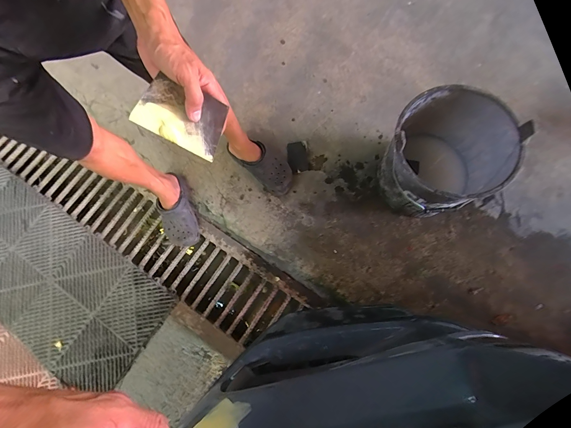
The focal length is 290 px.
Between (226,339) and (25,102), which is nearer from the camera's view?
(25,102)

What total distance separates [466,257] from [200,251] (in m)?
0.891

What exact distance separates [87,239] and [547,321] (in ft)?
5.060

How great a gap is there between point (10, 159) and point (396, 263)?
153.2cm

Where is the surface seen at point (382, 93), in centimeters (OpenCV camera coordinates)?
(39.4, -48.8, 117.9)

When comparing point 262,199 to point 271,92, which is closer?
point 262,199

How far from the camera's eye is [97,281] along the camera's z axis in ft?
3.237

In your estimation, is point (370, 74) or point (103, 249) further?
point (370, 74)

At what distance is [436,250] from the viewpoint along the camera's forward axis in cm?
93.2

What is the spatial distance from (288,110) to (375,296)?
0.745 metres

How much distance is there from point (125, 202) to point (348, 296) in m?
0.876

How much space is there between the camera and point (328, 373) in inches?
15.59

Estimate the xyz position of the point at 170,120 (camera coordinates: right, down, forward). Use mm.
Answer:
(-165, -134, 417)

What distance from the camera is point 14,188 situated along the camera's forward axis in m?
1.092

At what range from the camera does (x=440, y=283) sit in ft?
3.011

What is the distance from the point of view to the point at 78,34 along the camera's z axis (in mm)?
456

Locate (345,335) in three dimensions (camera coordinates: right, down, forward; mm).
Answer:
(141, 285, 680)

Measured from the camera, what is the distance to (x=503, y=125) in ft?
2.422

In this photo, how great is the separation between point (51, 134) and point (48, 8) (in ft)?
0.681

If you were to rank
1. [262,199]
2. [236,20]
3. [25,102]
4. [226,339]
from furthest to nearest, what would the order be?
[236,20]
[262,199]
[226,339]
[25,102]

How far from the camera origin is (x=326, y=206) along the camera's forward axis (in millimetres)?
1003

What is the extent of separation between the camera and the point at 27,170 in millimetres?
1180

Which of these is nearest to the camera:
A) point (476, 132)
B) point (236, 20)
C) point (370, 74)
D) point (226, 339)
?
point (476, 132)
